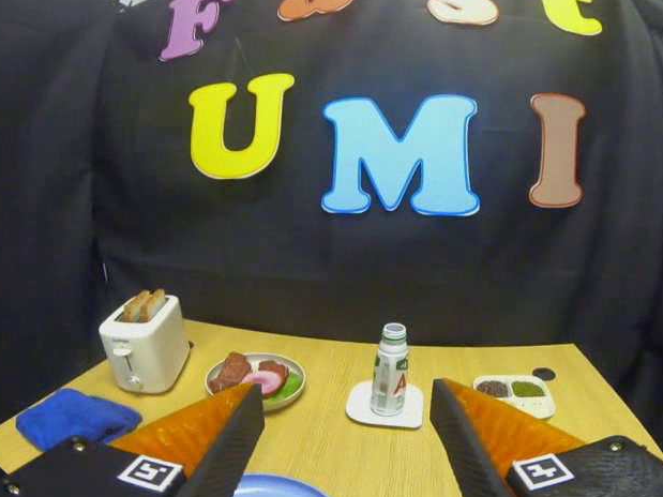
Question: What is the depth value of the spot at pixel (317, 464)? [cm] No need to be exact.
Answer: approximately 41 cm

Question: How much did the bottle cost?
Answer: I can't tell the bottle's price from the photo.

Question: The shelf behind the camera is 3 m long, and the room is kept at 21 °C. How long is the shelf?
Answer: The shelf is 3 m long.

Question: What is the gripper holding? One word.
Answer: Nothing

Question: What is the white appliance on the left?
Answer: A toaster with bread

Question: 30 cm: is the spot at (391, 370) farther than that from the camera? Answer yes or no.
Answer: yes

